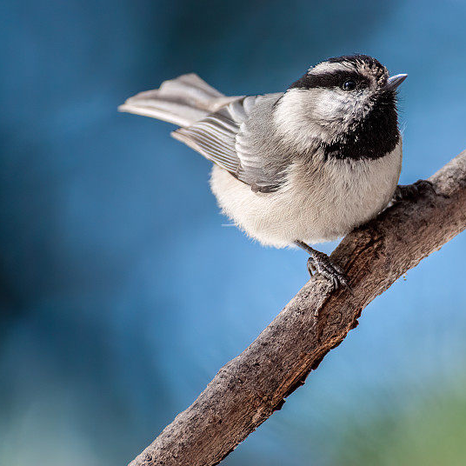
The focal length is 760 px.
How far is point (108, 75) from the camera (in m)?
0.297
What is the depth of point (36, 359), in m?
0.285
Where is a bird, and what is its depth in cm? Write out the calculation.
Location: (296, 150)
Opposite edges: (118, 109), (423, 182)
Apparent size = √((423 − 118)² + (182 − 109)²) = 314 px
Actual size ≈ 8.6 cm
Depth = focal length × actual size / apparent size = 760 × 8.6 / 314 = 20.8 cm
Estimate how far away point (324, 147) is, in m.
0.203
